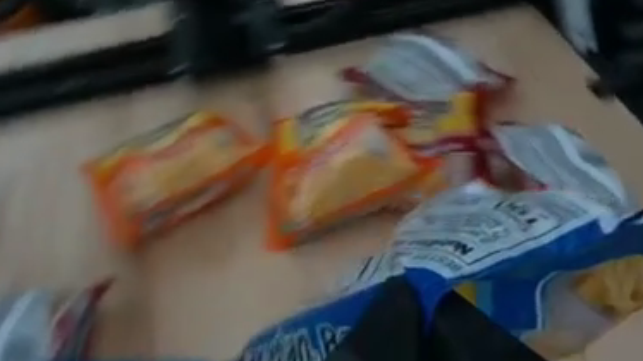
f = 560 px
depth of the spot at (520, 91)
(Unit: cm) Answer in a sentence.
From the viewpoint of this photo, the spot at (520, 91) is 54.4cm away.
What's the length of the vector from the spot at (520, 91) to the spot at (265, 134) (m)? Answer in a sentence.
The distance from the spot at (520, 91) to the spot at (265, 134) is 0.256m.
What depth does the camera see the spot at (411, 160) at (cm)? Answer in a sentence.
The z-distance from the camera to the spot at (411, 160) is 40.5cm.
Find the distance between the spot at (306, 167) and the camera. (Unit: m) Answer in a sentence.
Measured from the camera, the spot at (306, 167) is 0.440m away.
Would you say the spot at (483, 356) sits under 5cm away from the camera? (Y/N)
N
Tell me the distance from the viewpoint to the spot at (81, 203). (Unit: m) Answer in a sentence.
The camera is separated from the spot at (81, 203) by 0.529m.
